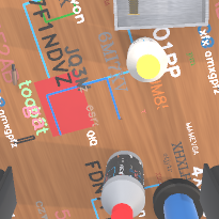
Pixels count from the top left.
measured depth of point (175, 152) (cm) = 55.0
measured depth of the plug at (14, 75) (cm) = 52.0
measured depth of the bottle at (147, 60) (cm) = 37.8
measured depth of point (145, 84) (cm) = 51.6
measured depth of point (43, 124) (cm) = 55.3
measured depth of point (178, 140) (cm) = 54.2
